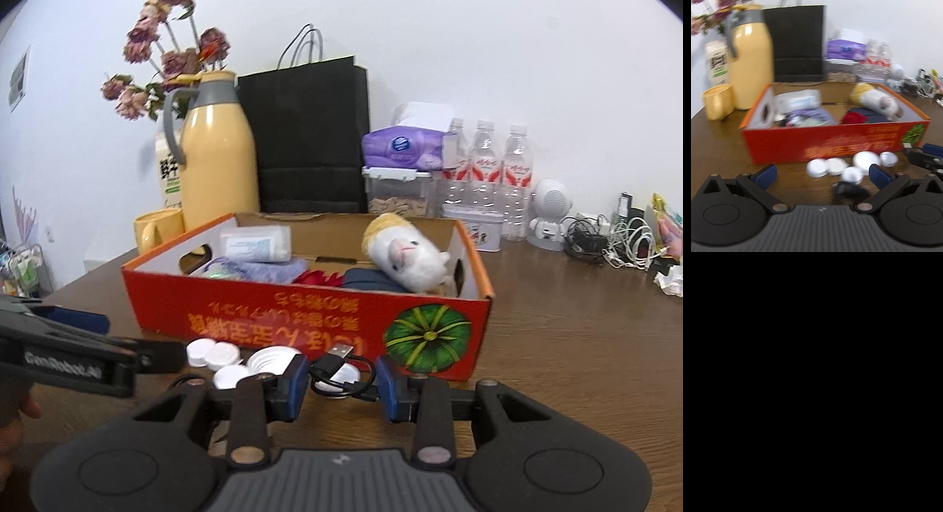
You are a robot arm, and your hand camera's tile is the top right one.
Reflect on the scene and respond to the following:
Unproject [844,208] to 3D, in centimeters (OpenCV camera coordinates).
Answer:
(1.2, 3.8, 5.7)

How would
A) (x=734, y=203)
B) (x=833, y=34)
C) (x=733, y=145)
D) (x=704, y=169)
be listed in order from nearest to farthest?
(x=734, y=203) < (x=704, y=169) < (x=733, y=145) < (x=833, y=34)

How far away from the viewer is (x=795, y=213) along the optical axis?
0.055m

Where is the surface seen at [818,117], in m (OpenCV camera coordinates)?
(0.002, -0.014, 0.234)

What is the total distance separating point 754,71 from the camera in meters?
0.349

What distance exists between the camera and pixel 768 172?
118 mm

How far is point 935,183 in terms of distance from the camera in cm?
6.5

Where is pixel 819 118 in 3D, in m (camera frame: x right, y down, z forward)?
(0.004, -0.013, 0.233)

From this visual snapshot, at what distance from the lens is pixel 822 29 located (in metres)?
0.413

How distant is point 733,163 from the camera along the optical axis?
8.50 inches

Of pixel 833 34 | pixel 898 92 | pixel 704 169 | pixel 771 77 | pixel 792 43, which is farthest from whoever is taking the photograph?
pixel 898 92

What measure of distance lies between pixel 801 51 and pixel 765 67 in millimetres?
158

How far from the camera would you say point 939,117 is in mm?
397

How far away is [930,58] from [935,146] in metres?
0.763

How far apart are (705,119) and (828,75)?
43.9 centimetres

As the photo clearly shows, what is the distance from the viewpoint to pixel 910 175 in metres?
0.197

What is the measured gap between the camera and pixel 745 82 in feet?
1.153

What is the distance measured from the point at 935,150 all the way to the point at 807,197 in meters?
0.189

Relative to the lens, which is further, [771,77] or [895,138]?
[771,77]

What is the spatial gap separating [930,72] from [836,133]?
2.708ft

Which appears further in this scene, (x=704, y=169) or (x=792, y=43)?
(x=792, y=43)

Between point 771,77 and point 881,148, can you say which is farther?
point 771,77

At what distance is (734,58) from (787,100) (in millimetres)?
207
